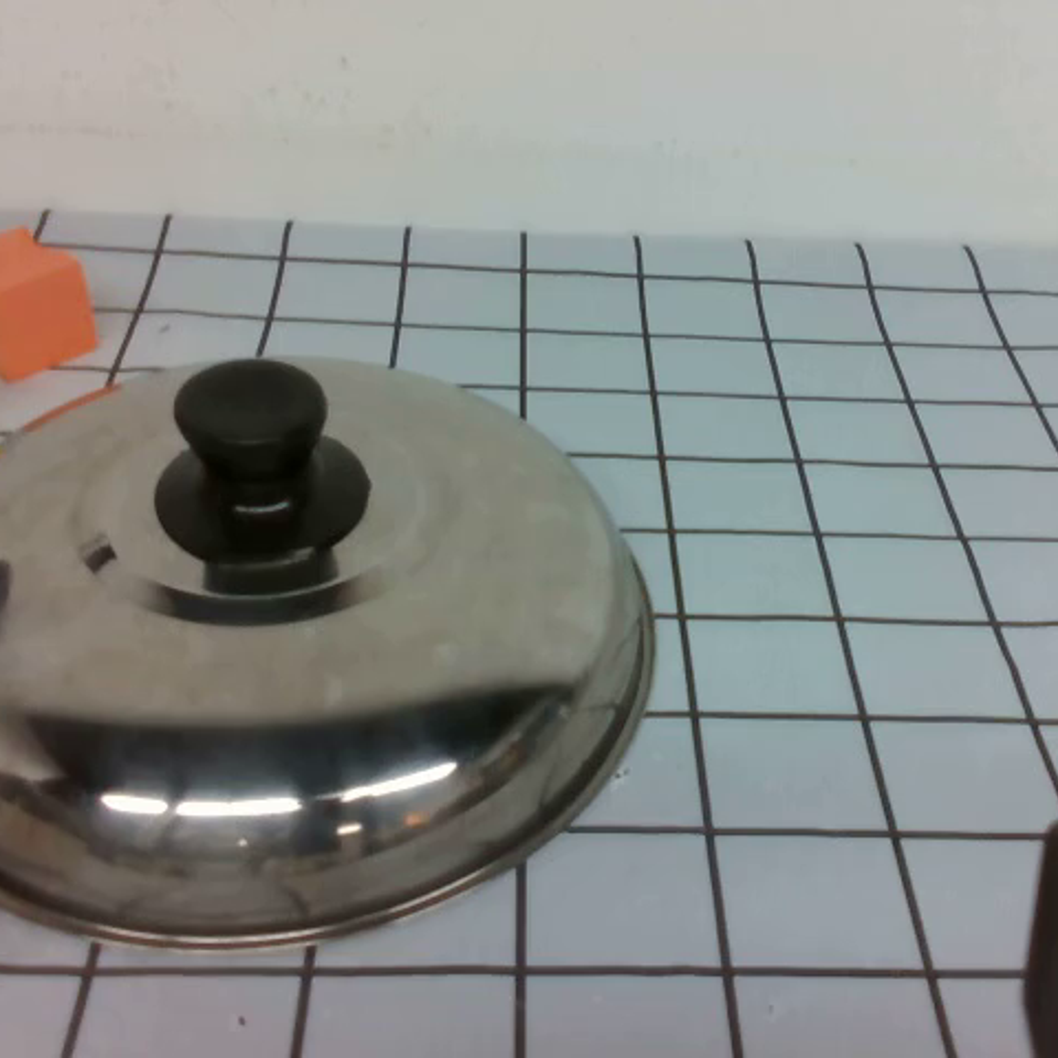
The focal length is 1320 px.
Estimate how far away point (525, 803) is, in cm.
33.1
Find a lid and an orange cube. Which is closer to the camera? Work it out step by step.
Lid: at (256, 640), depth ≈ 31.8 cm
Orange cube: at (16, 305), depth ≈ 45.8 cm
Depths: 31.8 < 45.8
Closer to the camera: lid
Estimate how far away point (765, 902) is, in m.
0.335
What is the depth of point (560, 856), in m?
0.339
